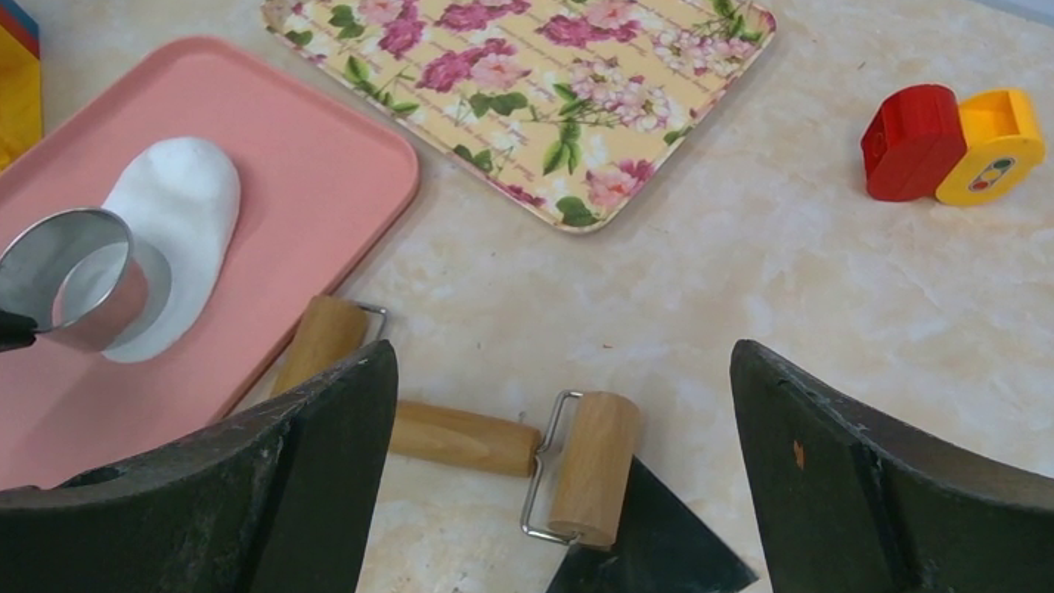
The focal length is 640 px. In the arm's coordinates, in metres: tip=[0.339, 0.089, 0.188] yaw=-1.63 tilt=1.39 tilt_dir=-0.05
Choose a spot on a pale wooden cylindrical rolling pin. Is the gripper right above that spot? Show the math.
Pale wooden cylindrical rolling pin: at (601, 444)
Spot straight below the gripper: (576, 480)
Gap right in the image: about 0.011 m
Gap up in the image: about 0.016 m
Image right, in the arm's axes = (cos(yaw), sin(yaw)) = (cos(-1.63), sin(-1.63)) = (-0.059, -0.998)
Image up, in the arm's axes = (-sin(yaw), cos(yaw)) = (0.998, -0.059)
Move = gap right * image right + gap up * image up = 0.011 * (-0.059, -0.998) + 0.016 * (0.998, -0.059) = (0.015, -0.012) m
New position = tip + move = (0.339, 0.089) + (0.015, -0.012) = (0.354, 0.077) m
Distance to move = sqrt(0.015^2 + (-0.012)^2) = 0.019 m
Lined up (within 0.02 m)? 0.019 < 0.02, so yes
